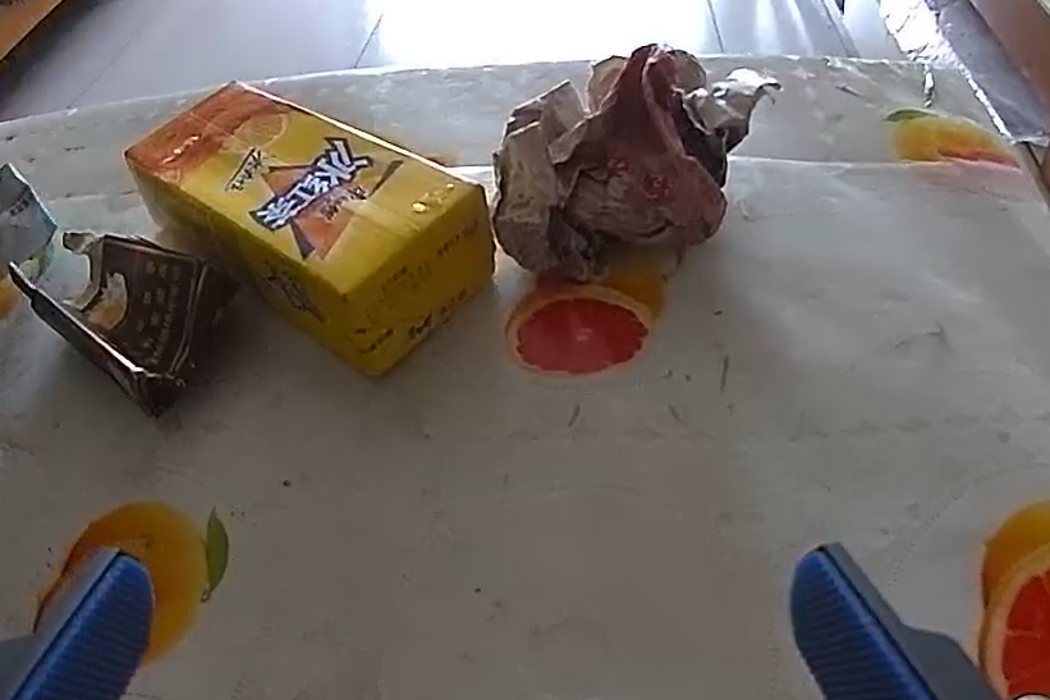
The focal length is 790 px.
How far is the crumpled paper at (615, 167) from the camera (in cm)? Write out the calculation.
True size ≈ 7.5 cm
Opposite edges: (571, 277), (665, 46)
Apparent size = √((665 - 571)² + (277 - 46)²) = 249 px
Depth = focal length · true size / apparent size = 790 · 7.5 / 249 = 23.8 cm
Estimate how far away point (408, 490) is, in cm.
20.0
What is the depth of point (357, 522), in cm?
19.6
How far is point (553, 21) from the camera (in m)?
1.256
